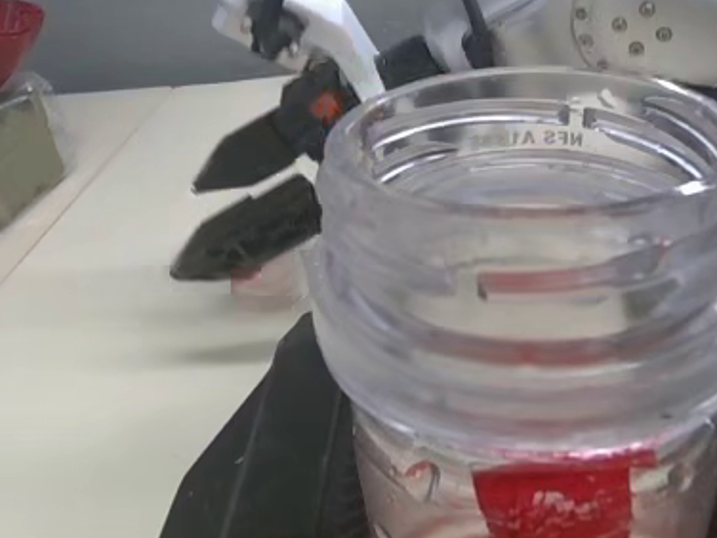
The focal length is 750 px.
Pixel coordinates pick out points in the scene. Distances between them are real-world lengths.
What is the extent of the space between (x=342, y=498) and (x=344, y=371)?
1.0 cm

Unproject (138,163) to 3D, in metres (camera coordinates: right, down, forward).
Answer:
(-0.156, -0.076, 0.554)

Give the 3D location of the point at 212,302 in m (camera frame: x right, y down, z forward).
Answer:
(-0.072, 0.016, 0.387)

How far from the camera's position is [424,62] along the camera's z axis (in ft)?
0.959

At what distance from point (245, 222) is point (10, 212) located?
242 mm

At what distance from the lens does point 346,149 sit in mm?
67

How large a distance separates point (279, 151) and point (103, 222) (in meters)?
0.217

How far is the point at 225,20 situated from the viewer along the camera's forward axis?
0.931ft

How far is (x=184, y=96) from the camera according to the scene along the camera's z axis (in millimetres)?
652

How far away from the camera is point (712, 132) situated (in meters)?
0.063

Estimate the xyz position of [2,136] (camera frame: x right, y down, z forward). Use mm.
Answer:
(-222, -84, 493)

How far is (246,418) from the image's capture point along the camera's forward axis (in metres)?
0.068

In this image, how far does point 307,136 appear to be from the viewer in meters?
0.295

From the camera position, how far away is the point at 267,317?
0.364 meters

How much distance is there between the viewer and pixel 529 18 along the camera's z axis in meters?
0.269

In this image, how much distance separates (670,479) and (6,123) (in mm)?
513

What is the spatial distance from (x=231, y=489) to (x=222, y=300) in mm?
329

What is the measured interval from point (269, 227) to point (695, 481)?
10.55 inches
